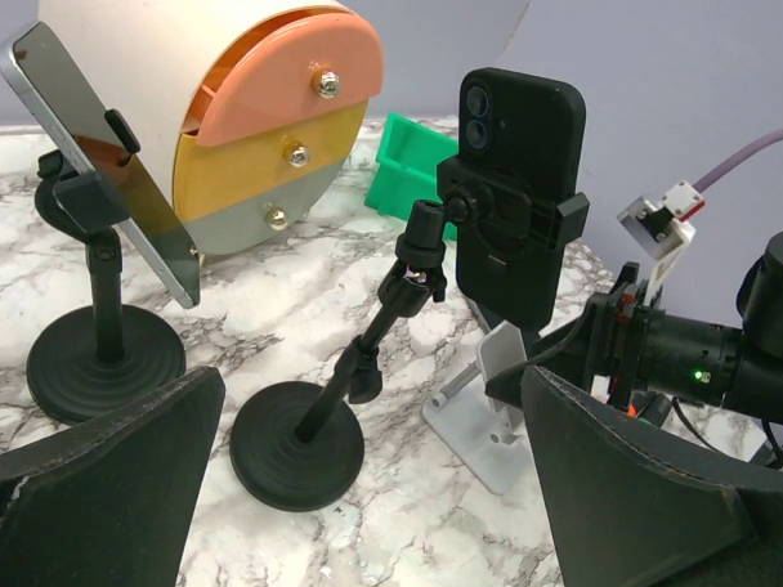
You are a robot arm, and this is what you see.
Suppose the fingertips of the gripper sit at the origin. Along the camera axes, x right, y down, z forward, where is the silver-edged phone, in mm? -144, -123, 63
